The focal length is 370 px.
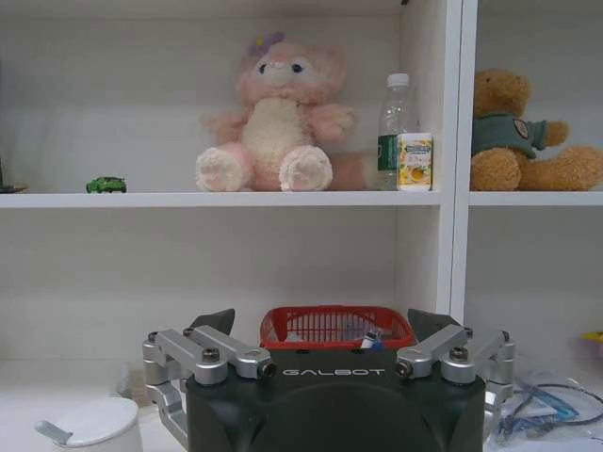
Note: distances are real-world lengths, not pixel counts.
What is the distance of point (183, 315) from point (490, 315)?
2.053 ft

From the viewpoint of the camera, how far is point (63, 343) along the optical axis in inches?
29.95

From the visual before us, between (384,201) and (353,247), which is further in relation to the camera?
(353,247)

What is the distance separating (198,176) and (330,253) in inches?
12.38

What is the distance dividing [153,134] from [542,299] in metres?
0.841

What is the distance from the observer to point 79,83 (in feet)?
2.295

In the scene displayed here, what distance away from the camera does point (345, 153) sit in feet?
2.226

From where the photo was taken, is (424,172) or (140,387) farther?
(140,387)

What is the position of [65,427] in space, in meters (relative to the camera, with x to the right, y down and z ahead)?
(-0.256, 0.211, 0.395)

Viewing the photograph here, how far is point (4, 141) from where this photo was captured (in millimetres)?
715

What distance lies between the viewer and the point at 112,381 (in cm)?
67.3

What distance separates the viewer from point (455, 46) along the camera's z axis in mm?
462

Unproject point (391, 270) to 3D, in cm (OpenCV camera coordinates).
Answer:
(17.7, 7.9, 73.8)

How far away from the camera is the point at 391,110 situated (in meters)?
0.569

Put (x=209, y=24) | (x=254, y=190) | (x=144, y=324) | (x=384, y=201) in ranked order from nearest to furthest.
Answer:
(x=384, y=201) < (x=254, y=190) < (x=209, y=24) < (x=144, y=324)

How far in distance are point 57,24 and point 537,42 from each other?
89.7 cm

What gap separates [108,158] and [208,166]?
32.3 cm

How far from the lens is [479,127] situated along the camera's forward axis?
59.6 centimetres

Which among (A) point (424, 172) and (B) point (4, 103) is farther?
(B) point (4, 103)

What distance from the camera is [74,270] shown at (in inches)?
29.31

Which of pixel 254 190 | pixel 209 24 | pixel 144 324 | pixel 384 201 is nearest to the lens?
pixel 384 201

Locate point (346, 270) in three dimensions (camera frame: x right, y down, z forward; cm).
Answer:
(8.6, 7.9, 73.9)

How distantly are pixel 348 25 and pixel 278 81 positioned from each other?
0.700 ft
